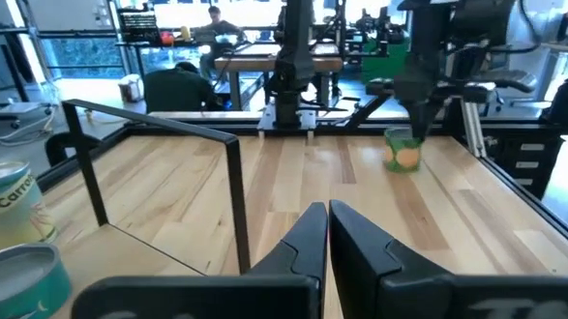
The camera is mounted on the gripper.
So how far away from us is pixel (297, 64) in this picture?
Options: 114.3 centimeters | 63.0 centimeters | 207.4 centimeters | 34.7 centimeters
63.0 centimeters
Depth comparison between pixel (230, 239) and pixel (5, 279): which is farther?
Options: pixel (230, 239) | pixel (5, 279)
pixel (230, 239)
Estimate the distance between the camera and pixel (92, 28).
Options: 609.0 centimeters | 904.5 centimeters | 276.1 centimeters | 410.0 centimeters
410.0 centimeters
